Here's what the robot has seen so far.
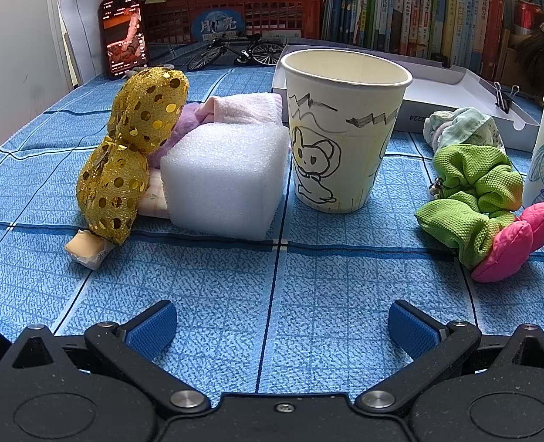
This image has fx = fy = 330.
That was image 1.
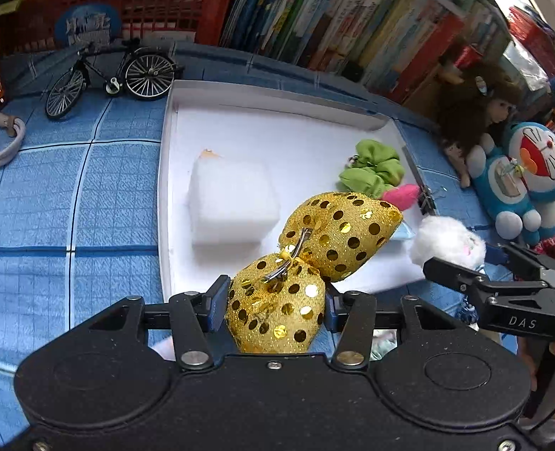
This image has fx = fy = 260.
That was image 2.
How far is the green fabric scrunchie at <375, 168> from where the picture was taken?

27.2 centimeters.

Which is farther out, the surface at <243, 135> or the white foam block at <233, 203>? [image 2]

The surface at <243, 135>.

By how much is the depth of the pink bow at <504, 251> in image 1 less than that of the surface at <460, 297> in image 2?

16.2 centimeters.

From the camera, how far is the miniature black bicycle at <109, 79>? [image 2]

22.4 centimeters.

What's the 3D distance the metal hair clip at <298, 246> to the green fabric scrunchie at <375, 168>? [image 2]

18.3 centimeters.

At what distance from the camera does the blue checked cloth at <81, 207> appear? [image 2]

18.0 centimeters.

